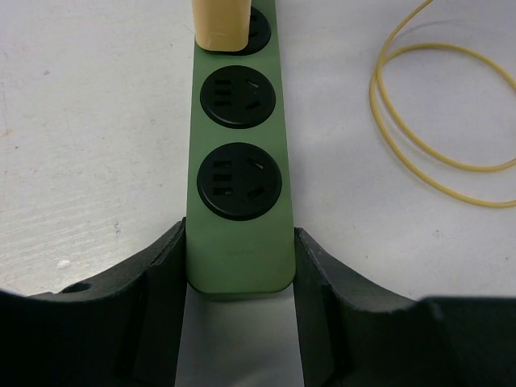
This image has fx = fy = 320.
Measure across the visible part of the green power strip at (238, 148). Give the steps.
True span ≈ 4.4 cm
Edges: (189, 151), (286, 146)
Apparent span = √((286 - 189)² + (151 - 146)²) = 97 px
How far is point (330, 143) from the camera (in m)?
0.188
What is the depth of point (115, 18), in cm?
20.0
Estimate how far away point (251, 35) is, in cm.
16.3
